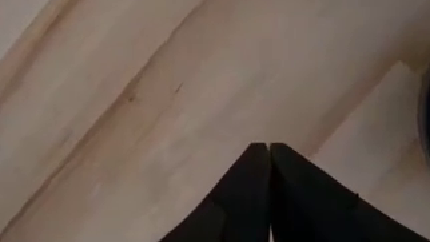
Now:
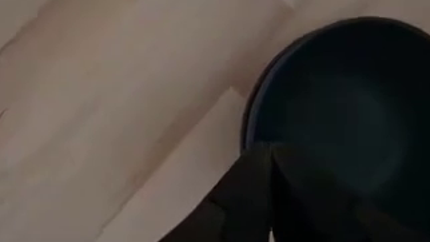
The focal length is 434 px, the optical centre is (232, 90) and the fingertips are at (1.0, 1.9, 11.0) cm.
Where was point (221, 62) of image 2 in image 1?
[387, 35]
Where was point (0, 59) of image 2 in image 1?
[176, 37]
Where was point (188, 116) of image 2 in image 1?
[354, 92]
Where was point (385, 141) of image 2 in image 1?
out of view
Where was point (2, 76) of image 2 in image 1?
[178, 53]
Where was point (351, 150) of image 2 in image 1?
out of view
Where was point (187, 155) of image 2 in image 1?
[351, 132]
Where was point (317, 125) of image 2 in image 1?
out of view
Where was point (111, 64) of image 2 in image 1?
[277, 40]
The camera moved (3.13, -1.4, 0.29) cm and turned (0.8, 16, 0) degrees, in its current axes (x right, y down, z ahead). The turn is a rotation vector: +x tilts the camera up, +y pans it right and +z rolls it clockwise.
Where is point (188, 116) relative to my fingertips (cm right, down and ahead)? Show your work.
In image 1: (354, 92)
Lens distortion: small
Corrected for the turn = (354, 92) rotated by (-0.8, -16, 0) degrees = (230, 98)
Parallax in x = 230 - 188 = 42 px
Pixels from centre = 230 - 232 = -2 px
Depth = (focal length · move right - pixels from centre · move ahead) / parallax = (434 · 3.13 - (-2) · 0.29) / 42 = (1358.42 - (-0.58)) / 42 = 1359 / 42 = 32.4 cm
Right of the camera = (x - centre x) · depth / focal length = (188 - 232) · 32.4 / 434 = -3.3 cm
Down from the camera = (y - centre y) · depth / focal length = (116 - 90) · 32.4 / 434 = 1.9 cm
Offset = (right, down, depth) - fingertips = (-3.3, 1.9, 32.4) - (1.0, 1.9, 11.0) = (-4.3, 0.0, 21.4) cm
Is that point where the fingertips would close? no
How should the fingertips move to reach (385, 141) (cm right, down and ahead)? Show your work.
In image 1: out of view, so can't triangulate
Estimated depth ≈ 31.0 cm
Right of the camera = (x - centre x) · depth / focal length = (385 - 232) · 31.0 / 434 = 10.9 cm
Down from the camera = (y - centre y) · depth / focal length = (141 - 90) · 31.0 / 434 = 3.6 cm
Offset = (right, down, depth) - fingertips = (10.9, 3.6, 31.0) - (1.0, 1.9, 11.0) = (9.9, 1.7, 20.0) cm
Is that point where the fingertips would close? no
